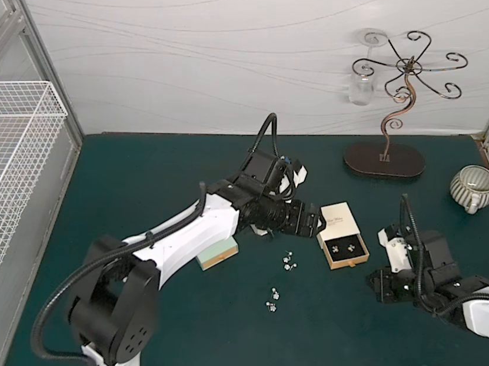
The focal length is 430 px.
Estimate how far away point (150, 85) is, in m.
1.158
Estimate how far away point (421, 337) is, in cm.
86.4
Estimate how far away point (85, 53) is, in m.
1.045
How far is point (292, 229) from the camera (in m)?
0.789
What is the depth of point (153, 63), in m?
1.078
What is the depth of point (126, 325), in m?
0.482
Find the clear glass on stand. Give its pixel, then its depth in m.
(361, 88), 1.063 m
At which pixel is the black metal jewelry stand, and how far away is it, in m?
(384, 158), 1.172 m
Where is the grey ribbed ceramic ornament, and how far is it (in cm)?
(474, 185), 111.3 cm
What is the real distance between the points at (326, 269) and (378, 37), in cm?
54.3
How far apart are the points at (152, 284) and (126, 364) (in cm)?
11.2
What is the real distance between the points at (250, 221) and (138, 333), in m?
0.245
